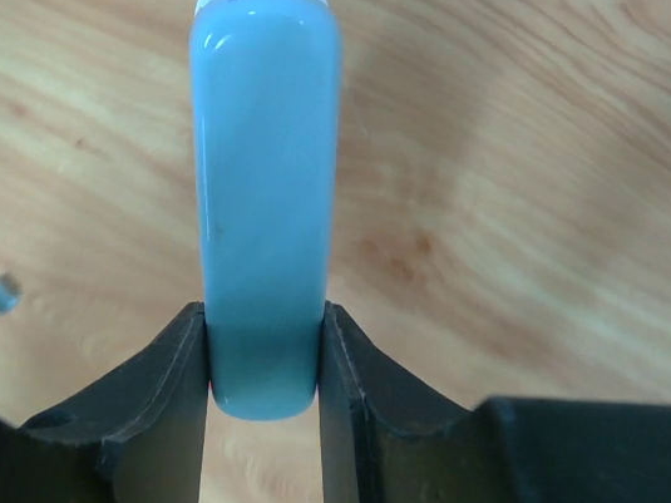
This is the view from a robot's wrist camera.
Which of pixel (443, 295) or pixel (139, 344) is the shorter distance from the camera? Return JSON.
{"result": "pixel (443, 295)"}
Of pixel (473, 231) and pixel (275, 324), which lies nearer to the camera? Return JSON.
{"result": "pixel (275, 324)"}
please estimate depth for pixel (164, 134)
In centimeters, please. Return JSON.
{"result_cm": 21.6}
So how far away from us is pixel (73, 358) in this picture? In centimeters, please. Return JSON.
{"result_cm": 24.1}
